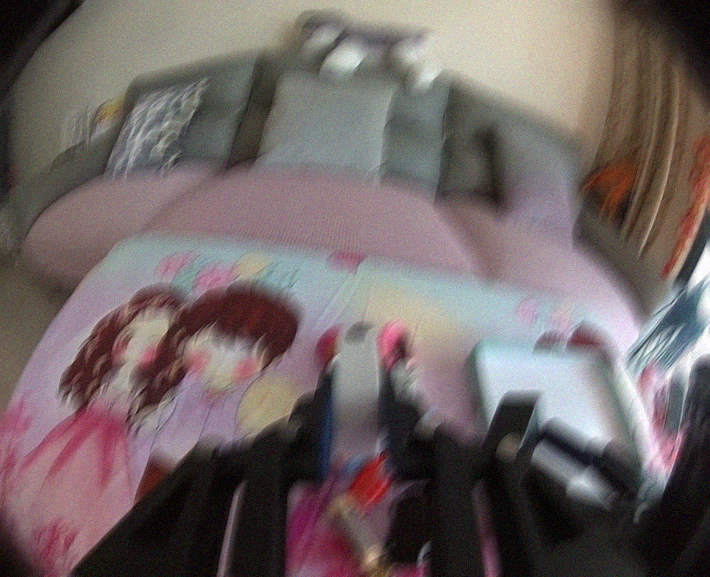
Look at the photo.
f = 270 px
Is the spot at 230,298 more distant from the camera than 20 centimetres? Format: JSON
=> {"value": true}
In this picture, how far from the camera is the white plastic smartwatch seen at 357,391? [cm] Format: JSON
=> {"value_cm": 10.2}
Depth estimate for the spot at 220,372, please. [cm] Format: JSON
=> {"value_cm": 25.3}
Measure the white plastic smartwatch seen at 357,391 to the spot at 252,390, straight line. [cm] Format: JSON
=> {"value_cm": 18.6}
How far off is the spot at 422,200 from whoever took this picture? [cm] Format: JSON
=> {"value_cm": 77.8}
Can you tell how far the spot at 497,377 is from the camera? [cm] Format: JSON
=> {"value_cm": 30.0}
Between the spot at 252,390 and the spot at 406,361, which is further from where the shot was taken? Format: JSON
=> {"value": "spot at 406,361"}
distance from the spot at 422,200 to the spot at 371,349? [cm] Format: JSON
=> {"value_cm": 77.4}
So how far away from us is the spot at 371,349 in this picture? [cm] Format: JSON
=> {"value_cm": 11.5}
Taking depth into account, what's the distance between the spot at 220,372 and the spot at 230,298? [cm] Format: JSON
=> {"value_cm": 10.6}
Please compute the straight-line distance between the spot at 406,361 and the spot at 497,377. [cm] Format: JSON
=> {"value_cm": 12.6}
